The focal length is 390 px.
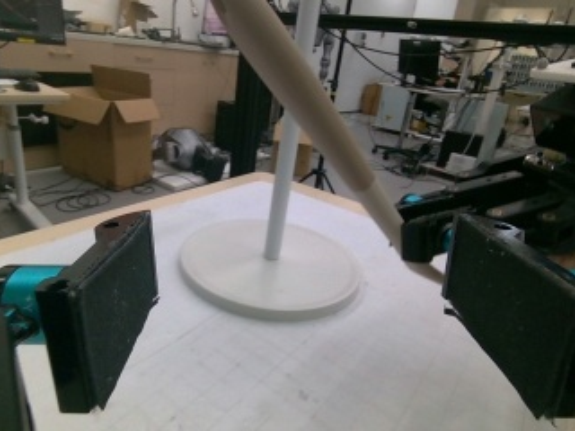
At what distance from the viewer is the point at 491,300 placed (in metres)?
0.09

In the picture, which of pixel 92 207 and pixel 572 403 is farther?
pixel 92 207

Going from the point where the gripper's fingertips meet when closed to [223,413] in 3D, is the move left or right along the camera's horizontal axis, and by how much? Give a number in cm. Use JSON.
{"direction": "left", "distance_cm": 4.7}

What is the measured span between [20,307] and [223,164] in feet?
8.25

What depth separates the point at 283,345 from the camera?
339 mm

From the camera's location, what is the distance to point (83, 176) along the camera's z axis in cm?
228.0

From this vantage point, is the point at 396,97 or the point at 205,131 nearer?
the point at 205,131

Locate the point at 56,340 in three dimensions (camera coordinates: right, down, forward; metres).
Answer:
(-0.038, 0.021, 0.062)

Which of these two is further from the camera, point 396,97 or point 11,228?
point 396,97

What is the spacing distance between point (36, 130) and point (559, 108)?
261.7 centimetres

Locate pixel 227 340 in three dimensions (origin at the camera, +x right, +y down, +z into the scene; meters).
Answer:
(-0.052, 0.108, 0.335)

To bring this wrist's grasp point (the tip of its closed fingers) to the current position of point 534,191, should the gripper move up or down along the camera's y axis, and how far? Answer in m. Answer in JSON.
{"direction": "up", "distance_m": 0.021}

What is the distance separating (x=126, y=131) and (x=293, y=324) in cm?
206.2

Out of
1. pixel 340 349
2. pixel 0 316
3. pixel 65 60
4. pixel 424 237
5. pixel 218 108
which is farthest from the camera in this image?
pixel 218 108

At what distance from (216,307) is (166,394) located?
0.11 meters

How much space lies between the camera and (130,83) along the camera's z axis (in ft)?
7.36

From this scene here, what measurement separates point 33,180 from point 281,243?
2275mm

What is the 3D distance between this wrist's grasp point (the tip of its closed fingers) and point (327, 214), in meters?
0.52

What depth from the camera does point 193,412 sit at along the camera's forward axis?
0.869 feet

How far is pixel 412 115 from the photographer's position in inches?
163.69

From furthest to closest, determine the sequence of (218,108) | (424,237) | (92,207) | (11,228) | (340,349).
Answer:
(218,108) > (92,207) > (11,228) > (340,349) > (424,237)

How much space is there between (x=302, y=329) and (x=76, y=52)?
2.59 meters

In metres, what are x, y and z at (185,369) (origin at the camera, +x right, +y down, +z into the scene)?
(-0.079, 0.120, 0.299)

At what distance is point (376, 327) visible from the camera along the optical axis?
0.38m

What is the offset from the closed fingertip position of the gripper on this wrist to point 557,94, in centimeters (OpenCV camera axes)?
(14.3, -7.3, 10.4)

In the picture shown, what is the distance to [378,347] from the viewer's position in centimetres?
35.5

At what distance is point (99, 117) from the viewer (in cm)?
202.5
